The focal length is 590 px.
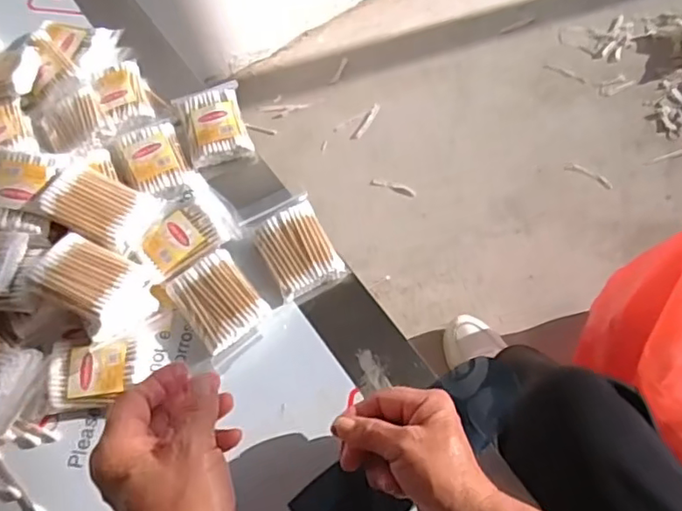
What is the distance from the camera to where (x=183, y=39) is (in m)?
1.026

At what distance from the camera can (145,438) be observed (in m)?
0.325

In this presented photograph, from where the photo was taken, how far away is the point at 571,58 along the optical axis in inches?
44.95

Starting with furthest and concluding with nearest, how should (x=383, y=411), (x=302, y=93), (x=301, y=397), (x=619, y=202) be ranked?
1. (x=302, y=93)
2. (x=619, y=202)
3. (x=301, y=397)
4. (x=383, y=411)

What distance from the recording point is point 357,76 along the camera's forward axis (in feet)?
3.843

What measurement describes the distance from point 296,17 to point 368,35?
0.491ft

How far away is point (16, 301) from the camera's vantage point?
19.02 inches

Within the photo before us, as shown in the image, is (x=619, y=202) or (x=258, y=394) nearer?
(x=258, y=394)

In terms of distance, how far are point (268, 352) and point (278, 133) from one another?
691mm

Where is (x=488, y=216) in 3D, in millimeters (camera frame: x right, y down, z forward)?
(261, -70, 1017)

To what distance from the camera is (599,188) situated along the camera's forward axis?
1026mm

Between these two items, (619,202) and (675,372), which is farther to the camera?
(619,202)

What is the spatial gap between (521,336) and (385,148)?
0.428 m

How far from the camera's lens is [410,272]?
99.6 cm

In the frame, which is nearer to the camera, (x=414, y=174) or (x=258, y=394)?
(x=258, y=394)

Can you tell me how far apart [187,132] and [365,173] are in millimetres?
538

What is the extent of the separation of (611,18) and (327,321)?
1044mm

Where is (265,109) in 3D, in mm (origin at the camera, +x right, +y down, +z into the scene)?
(-145, -286, 1146)

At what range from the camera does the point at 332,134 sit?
1117 mm

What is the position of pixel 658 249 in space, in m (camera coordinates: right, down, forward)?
(0.396, -0.008, 0.705)

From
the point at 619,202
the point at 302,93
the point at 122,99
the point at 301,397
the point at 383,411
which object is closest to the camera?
the point at 383,411

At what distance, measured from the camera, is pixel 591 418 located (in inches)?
16.29

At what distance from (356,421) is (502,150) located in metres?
0.775
